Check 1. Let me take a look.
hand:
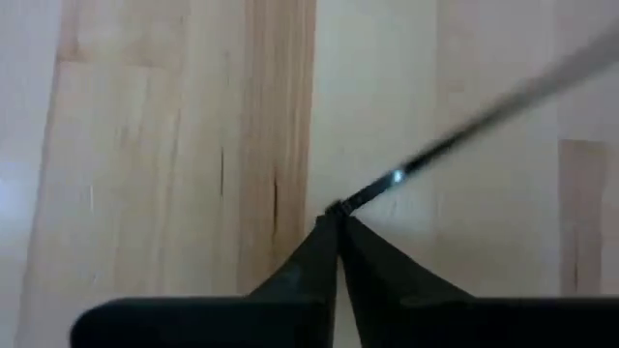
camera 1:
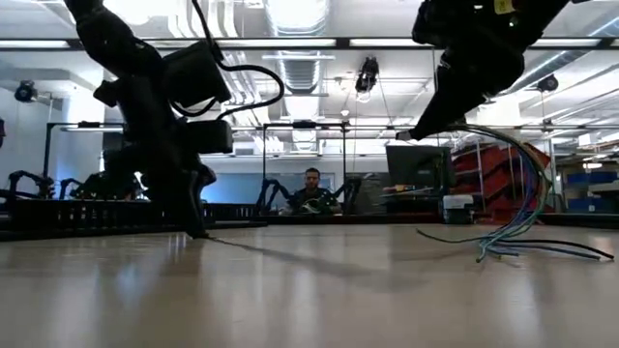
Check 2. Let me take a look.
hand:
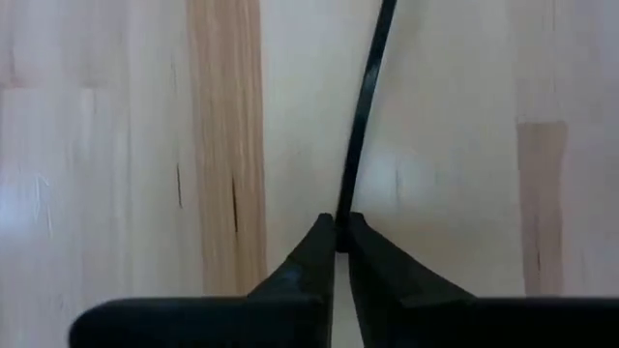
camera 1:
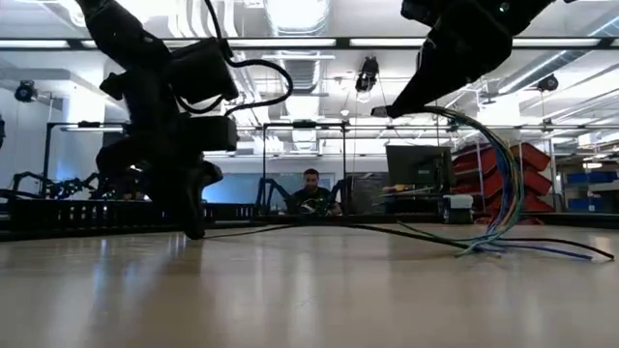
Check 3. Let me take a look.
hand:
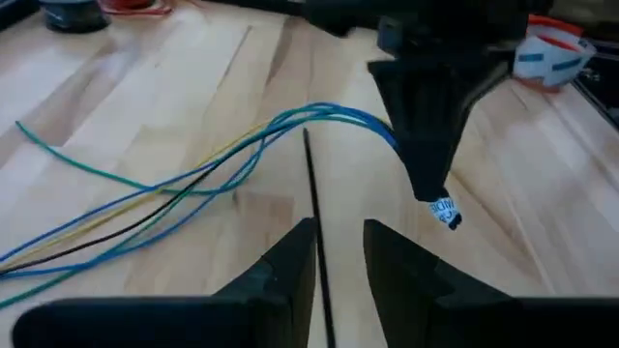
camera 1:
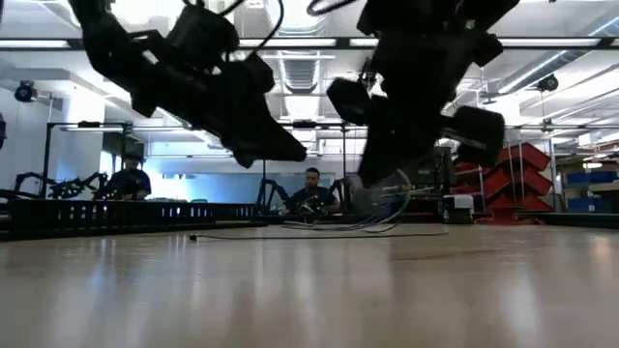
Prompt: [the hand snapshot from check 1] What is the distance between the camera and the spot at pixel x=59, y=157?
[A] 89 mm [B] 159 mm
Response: A

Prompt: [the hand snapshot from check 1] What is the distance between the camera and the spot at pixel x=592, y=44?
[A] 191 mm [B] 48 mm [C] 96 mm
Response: C

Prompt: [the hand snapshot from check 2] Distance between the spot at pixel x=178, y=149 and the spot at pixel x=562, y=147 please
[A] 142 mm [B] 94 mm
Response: A

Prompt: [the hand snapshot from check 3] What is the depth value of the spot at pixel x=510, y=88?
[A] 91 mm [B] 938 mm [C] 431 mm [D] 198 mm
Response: C

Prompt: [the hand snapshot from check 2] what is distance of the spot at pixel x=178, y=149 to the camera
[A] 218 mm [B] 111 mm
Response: B

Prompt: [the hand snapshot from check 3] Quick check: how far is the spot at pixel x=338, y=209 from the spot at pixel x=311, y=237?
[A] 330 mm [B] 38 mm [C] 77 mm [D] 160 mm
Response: D

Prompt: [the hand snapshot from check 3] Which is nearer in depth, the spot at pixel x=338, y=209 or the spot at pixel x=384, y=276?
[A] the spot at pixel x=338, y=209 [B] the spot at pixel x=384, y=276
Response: B

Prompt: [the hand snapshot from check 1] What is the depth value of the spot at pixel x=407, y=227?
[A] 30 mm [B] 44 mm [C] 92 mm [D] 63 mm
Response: C

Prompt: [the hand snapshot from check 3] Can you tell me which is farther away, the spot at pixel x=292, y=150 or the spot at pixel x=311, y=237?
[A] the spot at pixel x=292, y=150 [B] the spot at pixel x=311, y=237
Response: A

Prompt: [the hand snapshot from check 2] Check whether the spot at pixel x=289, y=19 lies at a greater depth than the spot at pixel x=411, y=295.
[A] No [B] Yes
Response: B

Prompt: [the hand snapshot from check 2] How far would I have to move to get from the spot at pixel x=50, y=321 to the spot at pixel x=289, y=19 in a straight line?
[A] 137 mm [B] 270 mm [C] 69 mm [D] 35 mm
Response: A

